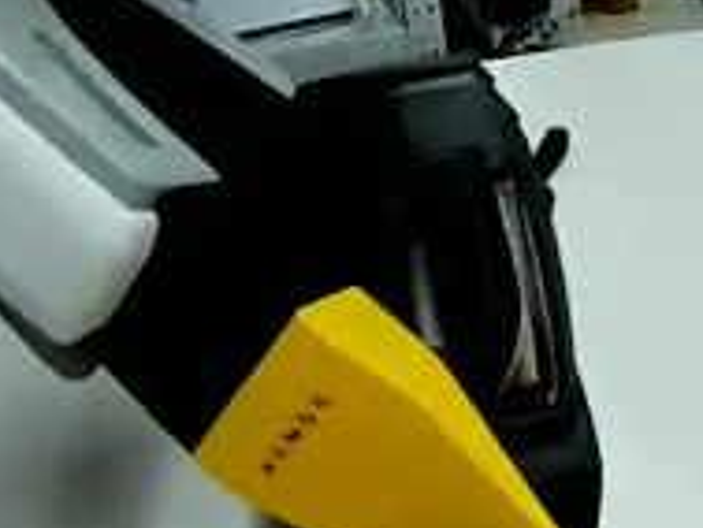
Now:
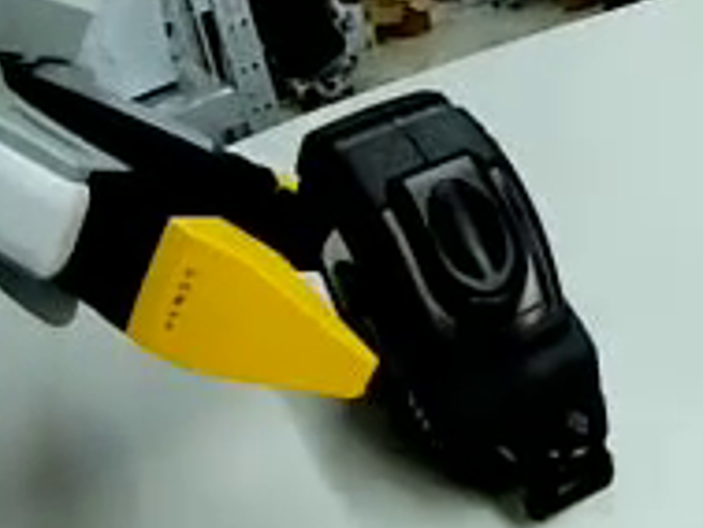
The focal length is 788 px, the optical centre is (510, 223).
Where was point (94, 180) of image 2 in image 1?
moved
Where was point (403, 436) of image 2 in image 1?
hidden
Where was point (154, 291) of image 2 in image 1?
moved
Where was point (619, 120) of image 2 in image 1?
out of view
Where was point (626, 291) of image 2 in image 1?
[702, 361]
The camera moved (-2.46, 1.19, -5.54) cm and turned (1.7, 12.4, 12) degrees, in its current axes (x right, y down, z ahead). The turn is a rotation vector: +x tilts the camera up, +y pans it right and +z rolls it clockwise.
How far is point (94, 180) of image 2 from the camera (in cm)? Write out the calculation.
In image 1: it moved, so can't triangulate
Estimated depth: about 14.4 cm
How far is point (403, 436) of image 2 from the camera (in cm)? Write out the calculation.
In image 1: hidden, so can't triangulate
Estimated depth: about 21.0 cm
